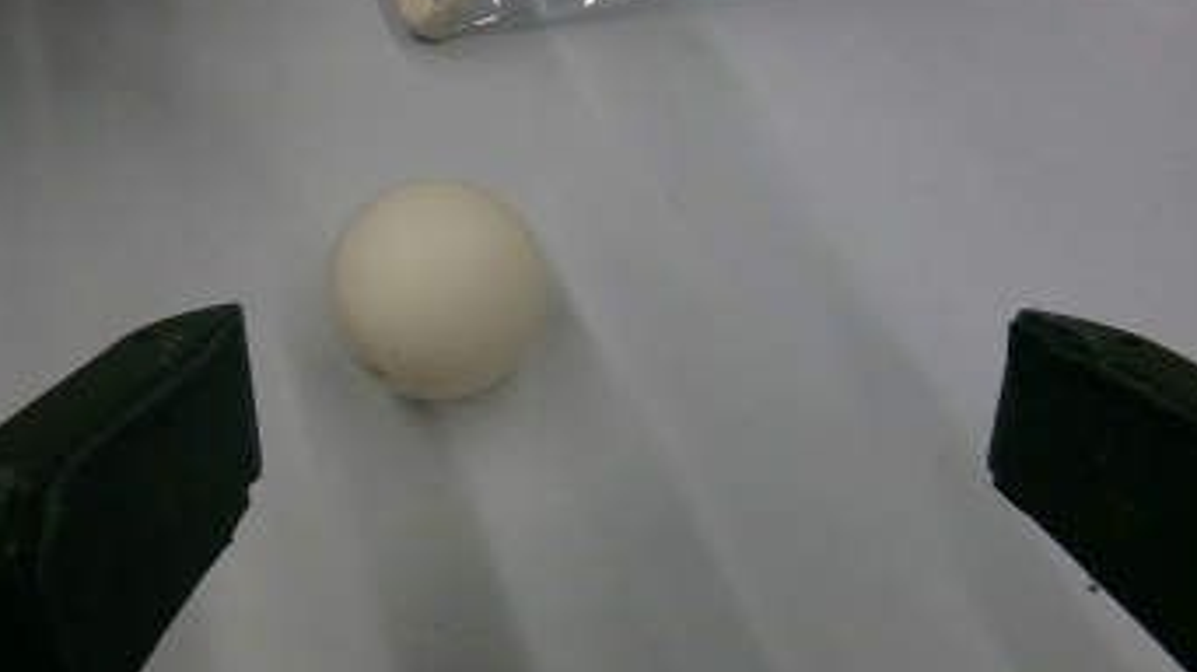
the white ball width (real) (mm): 37
